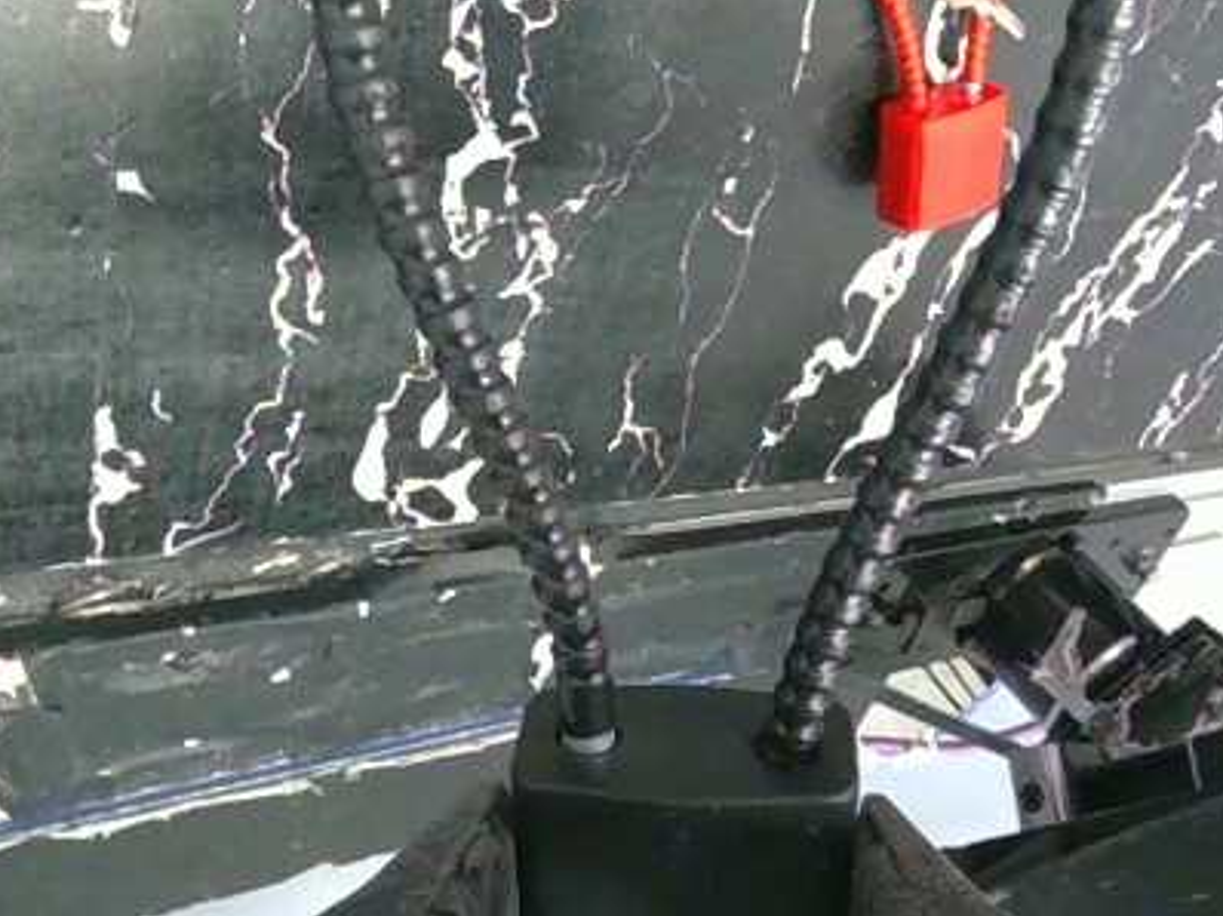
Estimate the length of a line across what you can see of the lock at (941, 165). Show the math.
Physical span ≈ 3.5 cm
Edges: (941, 87), (941, 225)
Apparent span = 225 - 87 = 138 px
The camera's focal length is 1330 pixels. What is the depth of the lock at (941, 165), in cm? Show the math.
Distance from the camera = focal length * physical span / apparent span = 1330 * 3.5 / 138 = 33.7 cm
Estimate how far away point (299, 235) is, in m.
0.28
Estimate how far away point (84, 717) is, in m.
0.35
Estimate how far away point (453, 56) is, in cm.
27.4
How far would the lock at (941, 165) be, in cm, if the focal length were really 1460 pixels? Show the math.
Distance from the camera = focal length * physical span / apparent span = 1460 * 3.5 / 138 = 37.0 cm
